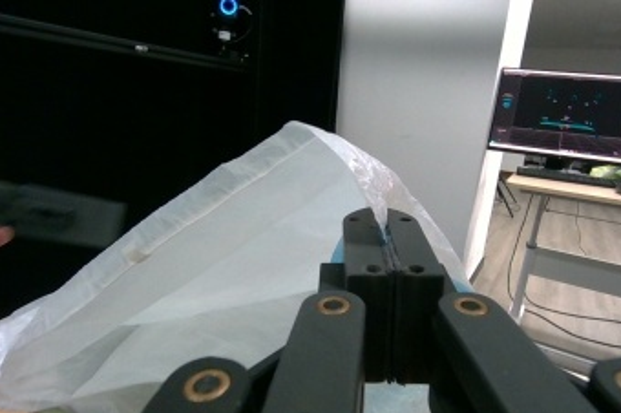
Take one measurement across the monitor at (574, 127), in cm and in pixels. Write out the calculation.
True span: about 33.9 cm
Endpoints: (571, 157), (580, 73)
Apparent span = sqrt((580 - 571)^2 + (157 - 73)^2) = 84 px
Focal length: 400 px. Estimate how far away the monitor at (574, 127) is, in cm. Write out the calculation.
Distance from the camera = focal length * true span / apparent span = 400 * 33.9 / 84 = 161.4 cm
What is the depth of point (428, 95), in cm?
180.1
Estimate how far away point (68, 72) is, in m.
1.029
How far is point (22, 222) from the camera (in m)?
0.197
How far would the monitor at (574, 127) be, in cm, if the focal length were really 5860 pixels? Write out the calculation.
Distance from the camera = focal length * true span / apparent span = 5860 * 33.9 / 84 = 2364.9 cm
